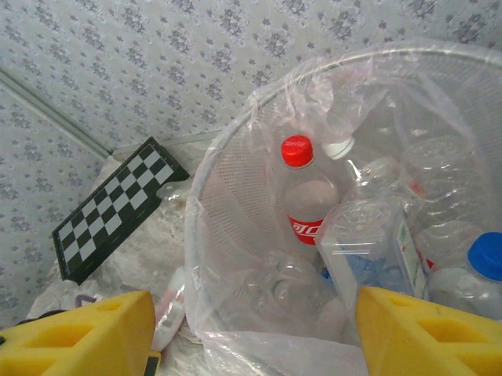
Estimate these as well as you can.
Q1. How much lateral travel brings the tool tip in line with the bottle seen at (x=311, y=193)? Measure in cm.
A1. right by 6.2

Q2. Is 9 centimetres more than the distance from the fingertips to the red cap seen at (x=296, y=150)?
A2. No.

Q3. The bottle seen at (x=311, y=193) is how far from the camera? Measure in cm.
A3. 32.3

